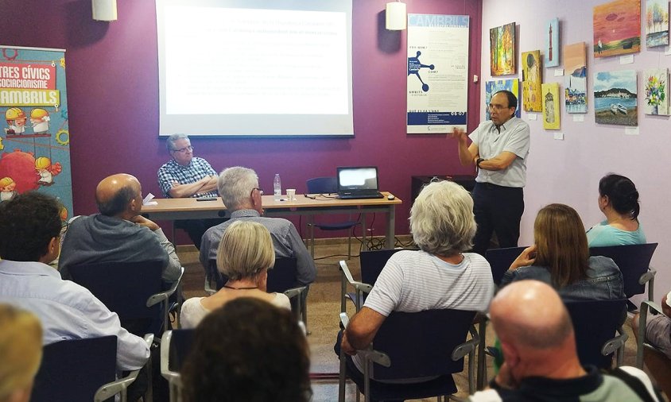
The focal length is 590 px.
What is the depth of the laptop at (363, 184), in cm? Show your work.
Endpoints: (337, 182), (378, 182)
True size ≈ 35.2 cm
Apparent size = 378 - 337 = 41 px
Distance = focal length * true size / apparent size = 590 * 35.2 / 41 = 506.5 cm
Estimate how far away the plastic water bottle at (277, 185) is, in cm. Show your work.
Endpoints: (276, 173), (278, 201)
True size ≈ 24.7 cm
Apparent size = sqrt((278 - 276)^2 + (201 - 173)^2) = 28 px
Distance = focal length * true size / apparent size = 590 * 24.7 / 28 = 520.5 cm
